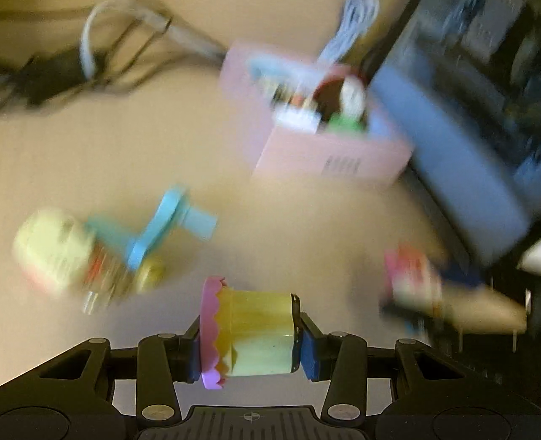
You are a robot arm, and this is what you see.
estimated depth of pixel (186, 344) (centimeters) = 10
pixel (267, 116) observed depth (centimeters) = 28
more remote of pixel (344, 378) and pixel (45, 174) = pixel (45, 174)
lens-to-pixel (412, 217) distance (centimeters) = 39
